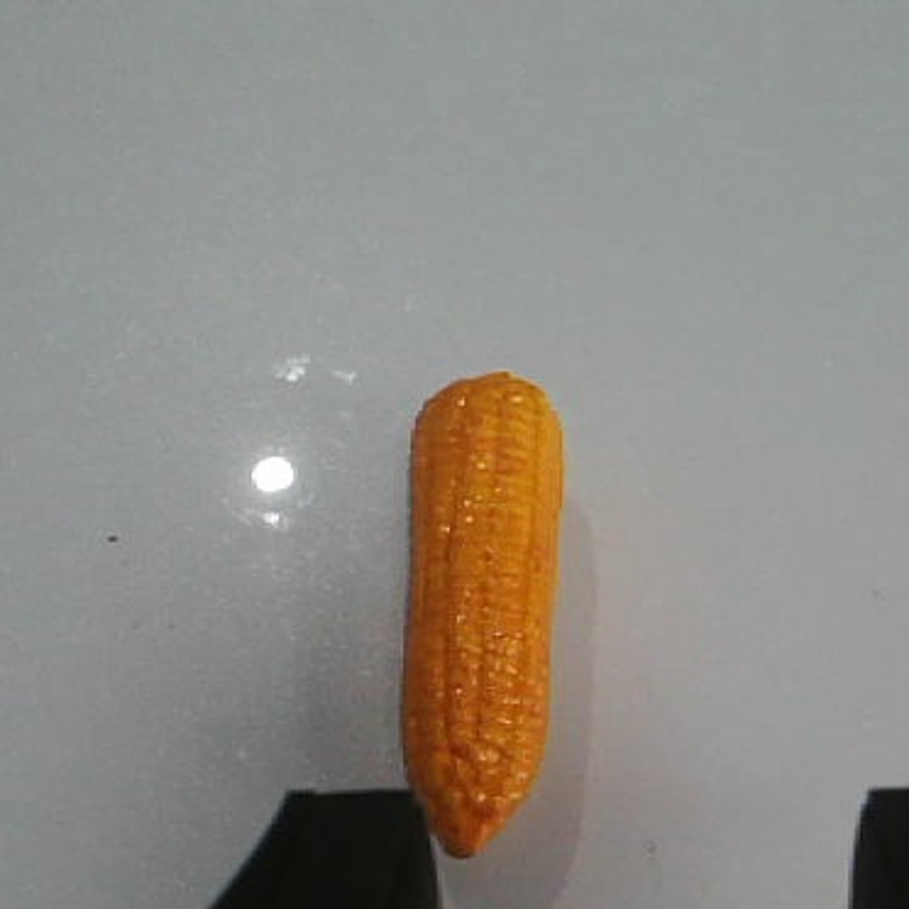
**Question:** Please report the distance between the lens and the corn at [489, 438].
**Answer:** It's about 33.6 centimeters away.

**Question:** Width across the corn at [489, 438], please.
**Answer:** I'd say 3.8 centimeters.

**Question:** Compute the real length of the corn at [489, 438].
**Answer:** Around 13.4 centimeters, longest side.

